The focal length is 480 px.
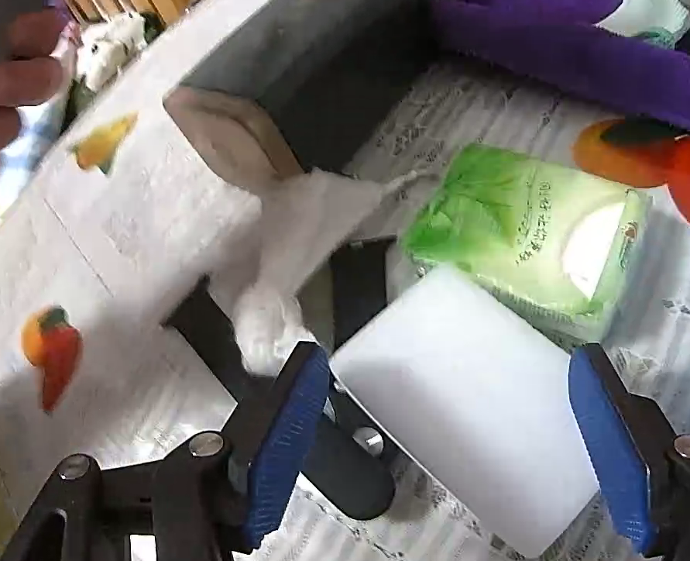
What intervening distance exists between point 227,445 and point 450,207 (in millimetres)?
115

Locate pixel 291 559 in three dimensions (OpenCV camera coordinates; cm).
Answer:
(-2.4, 9.9, 14.9)

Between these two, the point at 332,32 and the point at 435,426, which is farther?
the point at 332,32

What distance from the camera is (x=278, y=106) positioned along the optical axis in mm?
178

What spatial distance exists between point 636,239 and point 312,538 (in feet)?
0.49

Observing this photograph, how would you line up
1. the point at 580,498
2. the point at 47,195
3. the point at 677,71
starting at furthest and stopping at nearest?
the point at 47,195, the point at 677,71, the point at 580,498

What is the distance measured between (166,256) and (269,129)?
105 mm

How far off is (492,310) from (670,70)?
0.13 metres

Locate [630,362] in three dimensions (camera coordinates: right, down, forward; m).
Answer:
(0.093, 0.030, 0.137)

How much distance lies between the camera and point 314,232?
0.19 metres

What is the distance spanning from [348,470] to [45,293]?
0.833 ft

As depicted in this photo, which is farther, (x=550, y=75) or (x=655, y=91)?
(x=550, y=75)

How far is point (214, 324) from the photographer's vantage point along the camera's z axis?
0.21m

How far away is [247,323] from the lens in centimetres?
17.8

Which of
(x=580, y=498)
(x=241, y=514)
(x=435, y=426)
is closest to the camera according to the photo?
(x=241, y=514)

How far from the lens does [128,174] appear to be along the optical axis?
0.31 metres

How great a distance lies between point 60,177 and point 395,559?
14.97 inches

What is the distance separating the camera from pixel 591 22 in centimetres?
21.1

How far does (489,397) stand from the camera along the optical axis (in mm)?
120

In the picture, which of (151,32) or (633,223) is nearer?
(633,223)

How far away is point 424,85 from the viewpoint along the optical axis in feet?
0.78

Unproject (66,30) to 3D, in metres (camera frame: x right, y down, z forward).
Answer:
(-0.745, -0.582, 0.943)

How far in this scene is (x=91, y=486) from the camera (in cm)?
7.1
